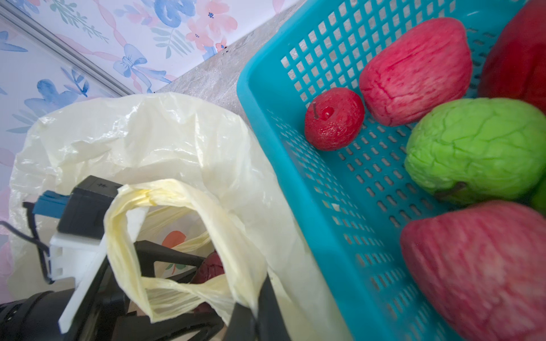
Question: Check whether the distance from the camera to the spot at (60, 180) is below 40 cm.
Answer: yep

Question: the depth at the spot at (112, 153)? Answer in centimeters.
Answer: 16.5 cm

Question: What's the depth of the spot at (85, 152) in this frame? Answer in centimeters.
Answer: 16.3 cm

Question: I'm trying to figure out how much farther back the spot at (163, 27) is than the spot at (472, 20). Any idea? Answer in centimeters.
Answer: 30.3 cm

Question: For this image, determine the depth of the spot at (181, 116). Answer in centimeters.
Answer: 14.7 cm

